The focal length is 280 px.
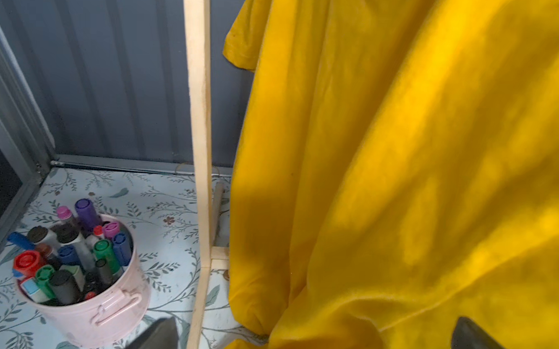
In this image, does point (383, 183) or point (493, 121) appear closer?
point (493, 121)

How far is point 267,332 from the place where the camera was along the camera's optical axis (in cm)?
36.6

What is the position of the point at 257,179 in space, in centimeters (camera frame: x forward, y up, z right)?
(34.9, -0.5, -2.4)

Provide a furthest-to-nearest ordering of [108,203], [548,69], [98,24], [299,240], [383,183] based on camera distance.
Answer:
1. [108,203]
2. [98,24]
3. [299,240]
4. [383,183]
5. [548,69]

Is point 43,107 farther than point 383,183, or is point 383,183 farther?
point 43,107

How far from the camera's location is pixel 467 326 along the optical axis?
82 millimetres

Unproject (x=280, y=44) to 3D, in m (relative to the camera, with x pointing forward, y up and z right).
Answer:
(0.296, 0.127, 0.003)

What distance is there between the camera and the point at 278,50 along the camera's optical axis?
299 millimetres

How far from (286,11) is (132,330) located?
1.253 ft

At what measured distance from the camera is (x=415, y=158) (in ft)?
0.448

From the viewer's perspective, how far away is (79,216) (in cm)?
30.0

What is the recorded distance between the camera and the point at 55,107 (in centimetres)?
46.8

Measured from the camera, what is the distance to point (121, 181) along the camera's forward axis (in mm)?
491

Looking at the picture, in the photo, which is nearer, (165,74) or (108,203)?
(165,74)

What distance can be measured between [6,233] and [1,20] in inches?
9.87

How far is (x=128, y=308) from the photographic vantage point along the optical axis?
0.316 metres

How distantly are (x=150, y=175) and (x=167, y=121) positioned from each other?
0.299ft

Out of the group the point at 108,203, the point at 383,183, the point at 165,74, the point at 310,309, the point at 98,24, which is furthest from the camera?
the point at 108,203

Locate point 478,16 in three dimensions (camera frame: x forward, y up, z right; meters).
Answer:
(0.107, 0.061, 0.083)

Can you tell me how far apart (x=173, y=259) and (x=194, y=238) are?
0.039 metres

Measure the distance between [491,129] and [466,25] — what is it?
4.3 cm

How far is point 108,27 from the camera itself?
0.386 meters

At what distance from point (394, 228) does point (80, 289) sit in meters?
0.278
